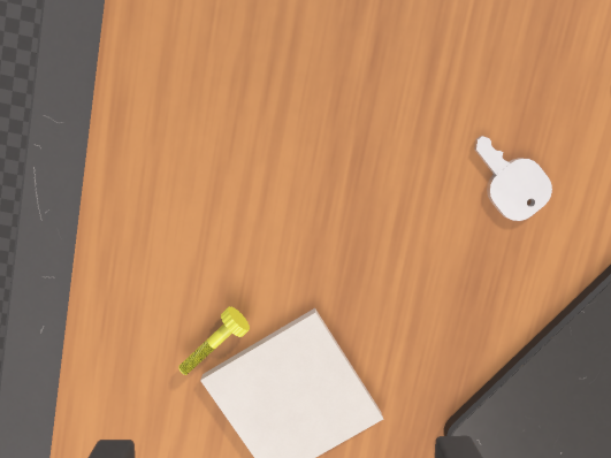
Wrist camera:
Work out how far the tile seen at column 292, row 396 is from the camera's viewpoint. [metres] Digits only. 0.233
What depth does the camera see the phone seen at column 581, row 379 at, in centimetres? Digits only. 23.4
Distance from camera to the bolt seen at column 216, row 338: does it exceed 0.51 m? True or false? false
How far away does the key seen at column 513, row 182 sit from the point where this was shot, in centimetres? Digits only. 21.9
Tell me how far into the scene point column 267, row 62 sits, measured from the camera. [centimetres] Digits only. 20.8
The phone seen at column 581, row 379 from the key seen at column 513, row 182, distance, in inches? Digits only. 4.0
